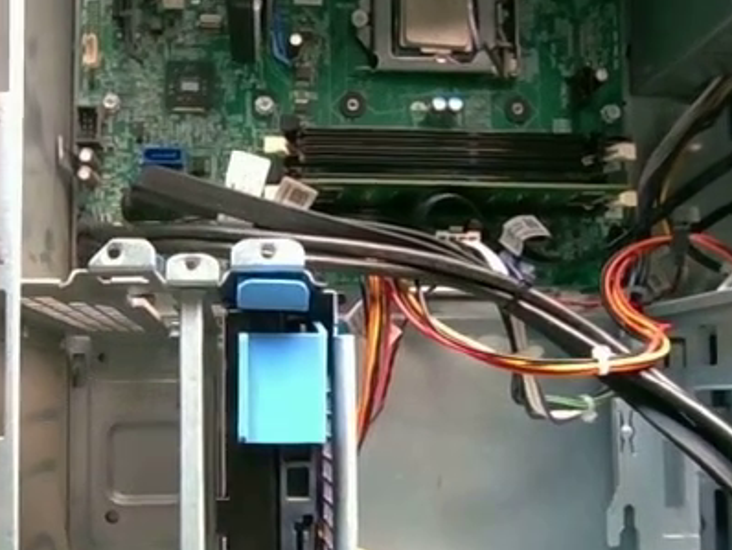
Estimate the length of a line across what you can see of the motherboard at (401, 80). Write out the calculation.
Real size ≈ 24.3 cm
Opposite edges: (78, 80), (622, 80)
Apparent size = 622 - 78 = 544 px
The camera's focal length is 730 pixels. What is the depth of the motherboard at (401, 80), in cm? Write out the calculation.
Depth = focal length · real size / apparent size = 730 · 24.3 / 544 = 32.6 cm
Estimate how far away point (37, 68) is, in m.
0.261
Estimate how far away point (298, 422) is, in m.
0.171
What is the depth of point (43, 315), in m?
0.239
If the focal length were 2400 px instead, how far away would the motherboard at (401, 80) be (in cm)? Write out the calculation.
Depth = focal length · real size / apparent size = 2400 · 24.3 / 544 = 107.2 cm
